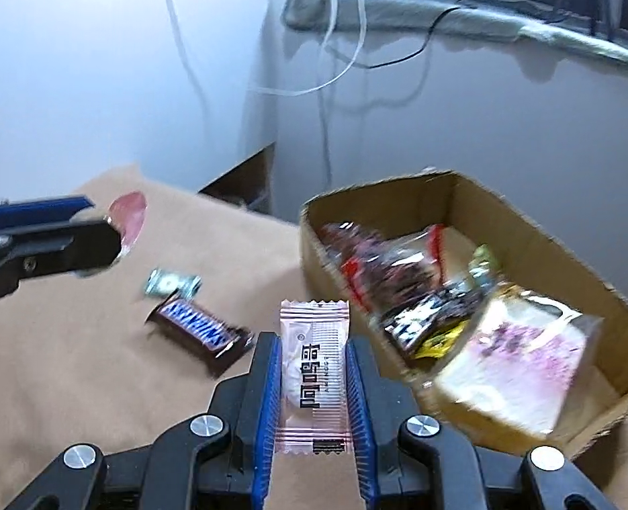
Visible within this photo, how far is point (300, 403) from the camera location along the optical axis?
0.380 feet

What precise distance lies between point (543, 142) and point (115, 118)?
0.653m

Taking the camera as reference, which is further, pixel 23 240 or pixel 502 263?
pixel 502 263

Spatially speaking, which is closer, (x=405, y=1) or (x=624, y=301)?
(x=624, y=301)

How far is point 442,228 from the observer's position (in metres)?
0.396

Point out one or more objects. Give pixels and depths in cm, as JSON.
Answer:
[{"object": "chocolate bar", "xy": [197, 329], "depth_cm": 28.1}, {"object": "pink candy", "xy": [314, 363], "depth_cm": 12.1}]

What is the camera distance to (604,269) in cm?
62.4

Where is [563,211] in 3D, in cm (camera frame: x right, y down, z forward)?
(43.1, -7.1, 61.9)

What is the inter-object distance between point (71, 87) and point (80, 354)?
34.7 cm

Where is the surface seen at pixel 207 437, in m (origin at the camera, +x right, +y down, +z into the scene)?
(-0.021, 0.036, 0.074)

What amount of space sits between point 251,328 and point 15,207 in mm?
194

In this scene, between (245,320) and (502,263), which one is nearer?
(245,320)

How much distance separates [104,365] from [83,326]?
0.163ft

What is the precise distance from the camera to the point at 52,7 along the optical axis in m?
0.352

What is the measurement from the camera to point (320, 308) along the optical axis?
132mm

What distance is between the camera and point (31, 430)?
0.724ft

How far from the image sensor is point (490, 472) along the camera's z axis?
69 millimetres

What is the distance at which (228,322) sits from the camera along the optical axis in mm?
311
